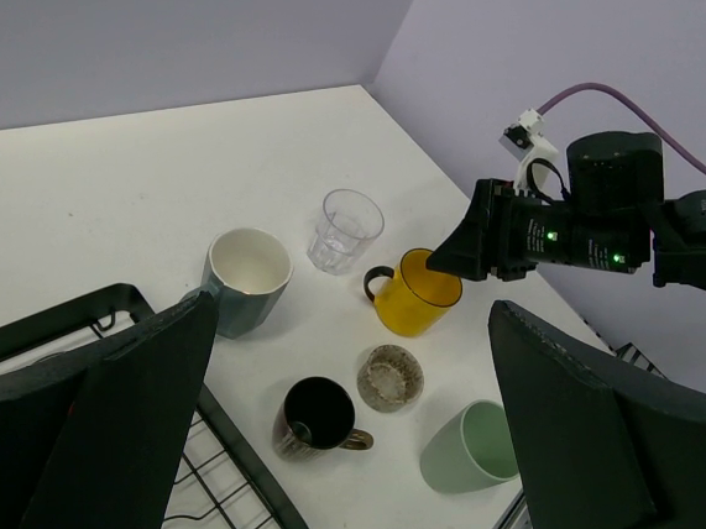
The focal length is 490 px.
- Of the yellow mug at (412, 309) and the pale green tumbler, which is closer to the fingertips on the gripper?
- The pale green tumbler.
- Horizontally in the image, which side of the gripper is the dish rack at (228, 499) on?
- Left.
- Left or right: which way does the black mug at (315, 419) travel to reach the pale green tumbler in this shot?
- Right.
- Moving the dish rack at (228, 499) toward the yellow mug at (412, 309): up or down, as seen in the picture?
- Up.
